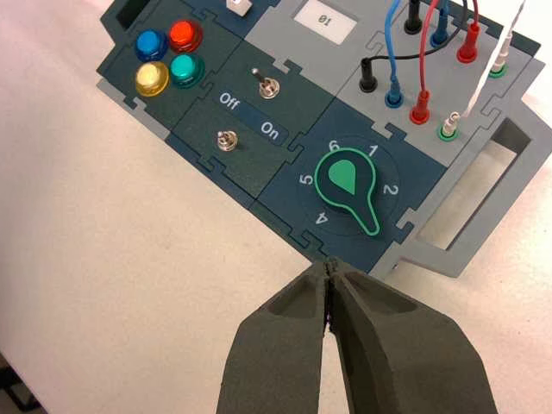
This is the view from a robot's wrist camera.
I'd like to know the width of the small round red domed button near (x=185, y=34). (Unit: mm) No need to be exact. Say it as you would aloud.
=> Thirty millimetres
